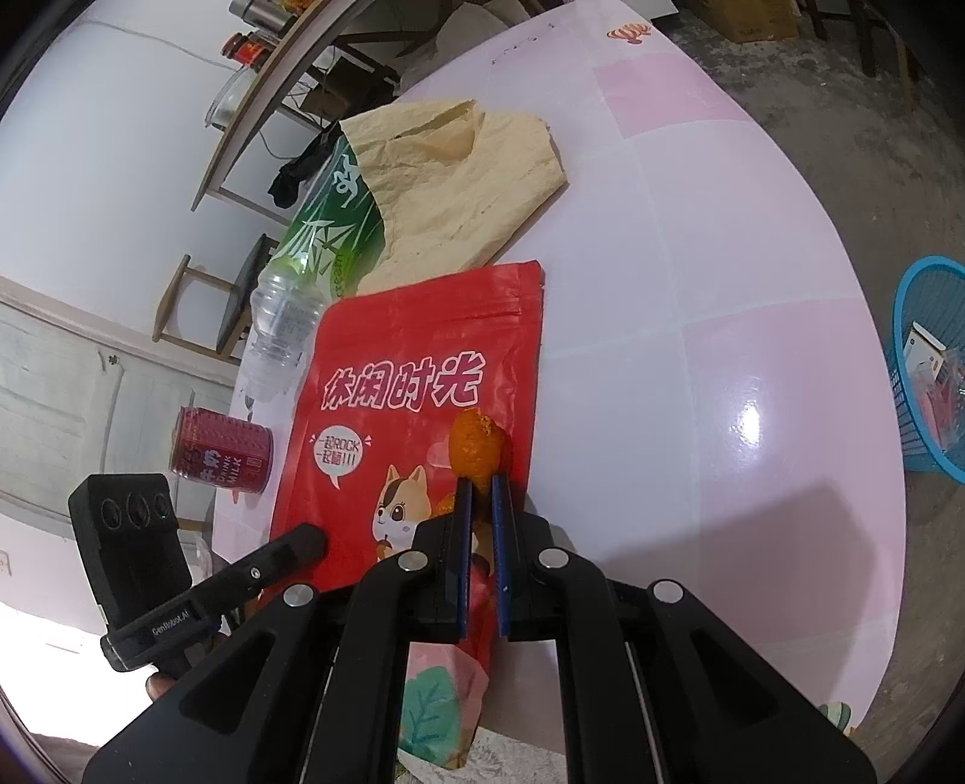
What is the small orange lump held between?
The gripper's two dark fingers
Range to the pink table at 693,314? Roughly is fine. Don't use digits.
ten centimetres
So how far away from us is the red drink can at 221,450 in this picture? Roughly is fine. Don't use digits.
twenty-five centimetres
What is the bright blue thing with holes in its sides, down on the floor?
It is a plastic basket with some litter inside.
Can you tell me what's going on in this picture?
A black gripper holds a small orange object above a pink and white table with packaging and a drink can on it.
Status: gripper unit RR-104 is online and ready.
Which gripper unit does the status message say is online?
The status message says unit RR-104 is online.
Identify whichever of the red snack pouch at 421,374 and the tan paper bag at 471,180 lies farther from the camera.
the tan paper bag
